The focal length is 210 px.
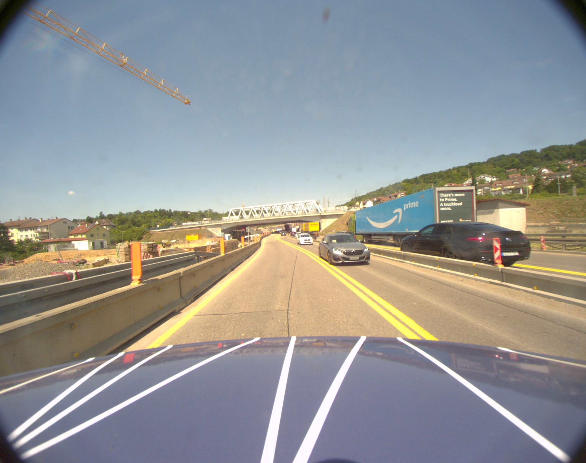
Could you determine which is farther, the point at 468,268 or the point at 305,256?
the point at 305,256

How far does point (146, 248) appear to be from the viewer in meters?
14.3

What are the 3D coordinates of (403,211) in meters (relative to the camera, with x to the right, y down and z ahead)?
(8.49, -1.73, 15.99)

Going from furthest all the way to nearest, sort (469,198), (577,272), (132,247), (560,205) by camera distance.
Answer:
(560,205) > (132,247) > (469,198) > (577,272)

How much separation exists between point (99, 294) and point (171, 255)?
18.7 m

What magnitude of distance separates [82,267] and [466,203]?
33409 mm

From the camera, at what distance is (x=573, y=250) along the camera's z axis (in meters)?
10.5

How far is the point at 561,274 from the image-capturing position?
634 cm

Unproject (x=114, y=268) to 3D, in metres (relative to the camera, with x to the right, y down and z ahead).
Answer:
(-14.78, 2.84, 16.98)

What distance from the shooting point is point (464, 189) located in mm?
12043

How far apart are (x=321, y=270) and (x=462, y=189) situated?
10.1m

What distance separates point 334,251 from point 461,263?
485 cm

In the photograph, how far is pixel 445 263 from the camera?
6.59 m

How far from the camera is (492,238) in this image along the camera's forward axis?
5072mm

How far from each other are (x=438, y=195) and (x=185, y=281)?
1395 centimetres

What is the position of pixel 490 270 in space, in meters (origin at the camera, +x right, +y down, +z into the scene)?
(4.92, 0.93, 5.14)

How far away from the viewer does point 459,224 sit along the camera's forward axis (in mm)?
12044

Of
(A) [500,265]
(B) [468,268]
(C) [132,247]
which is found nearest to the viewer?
(A) [500,265]

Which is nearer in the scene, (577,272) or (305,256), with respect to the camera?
(577,272)

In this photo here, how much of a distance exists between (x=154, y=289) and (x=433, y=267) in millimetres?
8156

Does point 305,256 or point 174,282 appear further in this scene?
point 305,256

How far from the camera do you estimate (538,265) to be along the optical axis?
18.4ft

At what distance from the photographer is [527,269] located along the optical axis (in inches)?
226
